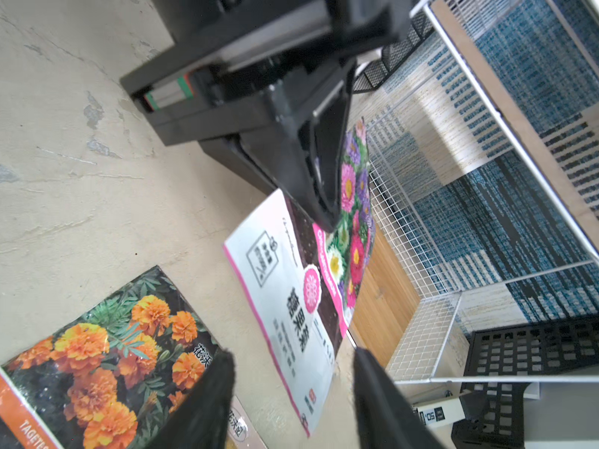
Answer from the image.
- Could you figure out which of the spot at pixel (154, 313) and the spot at pixel (468, 99) is farther away? Tell me briefly.
- The spot at pixel (468, 99) is the more distant one.
- What's the camera depth reading for the spot at pixel (483, 157) in centimeters? A rough figure will do. Tell me briefly.
- Around 48 centimeters.
- The spot at pixel (552, 98) vs the spot at pixel (473, 142), which is nearer the lens? Tell me briefly.
- The spot at pixel (552, 98), I think.
- If I'm looking through this camera, how far away is the spot at pixel (352, 244) in centimeters? A rough figure will do. Tell me briefly.
- About 19 centimeters.
- Is it more than 20 centimeters from the camera to the spot at pixel (423, 414)?
- Yes.
